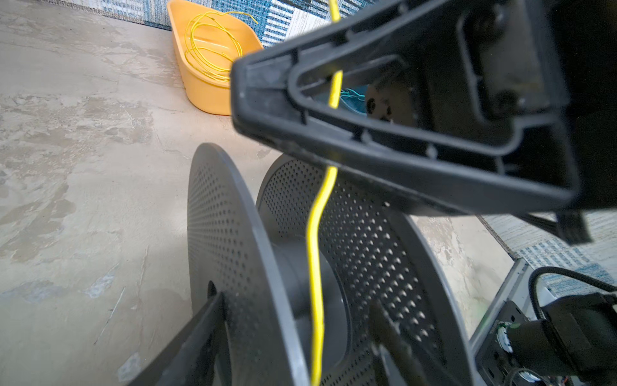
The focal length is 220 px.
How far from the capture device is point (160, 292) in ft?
0.67

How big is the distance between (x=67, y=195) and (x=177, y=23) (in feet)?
1.18

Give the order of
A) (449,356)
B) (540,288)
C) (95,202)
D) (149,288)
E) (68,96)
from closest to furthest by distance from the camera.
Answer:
1. (449,356)
2. (149,288)
3. (95,202)
4. (68,96)
5. (540,288)

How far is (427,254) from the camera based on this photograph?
95mm

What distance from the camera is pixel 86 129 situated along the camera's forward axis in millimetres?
263

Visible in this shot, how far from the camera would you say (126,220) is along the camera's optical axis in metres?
0.23

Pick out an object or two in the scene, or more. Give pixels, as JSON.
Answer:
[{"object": "cable", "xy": [313, 254]}]

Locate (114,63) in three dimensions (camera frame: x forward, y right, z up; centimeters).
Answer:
(34.2, -28.7, 18.3)

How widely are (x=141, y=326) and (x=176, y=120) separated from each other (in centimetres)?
25.5

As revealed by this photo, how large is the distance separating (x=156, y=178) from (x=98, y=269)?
4.22 inches

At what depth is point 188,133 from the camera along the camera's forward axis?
32.5 cm

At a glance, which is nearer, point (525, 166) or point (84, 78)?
point (525, 166)

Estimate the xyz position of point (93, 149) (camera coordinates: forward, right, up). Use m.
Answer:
(0.254, -0.238, 0.041)

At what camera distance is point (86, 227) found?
0.21m

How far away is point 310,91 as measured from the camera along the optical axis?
0.207ft

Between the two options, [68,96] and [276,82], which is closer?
[276,82]

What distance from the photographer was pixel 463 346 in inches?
3.32

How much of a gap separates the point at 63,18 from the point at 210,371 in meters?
0.55
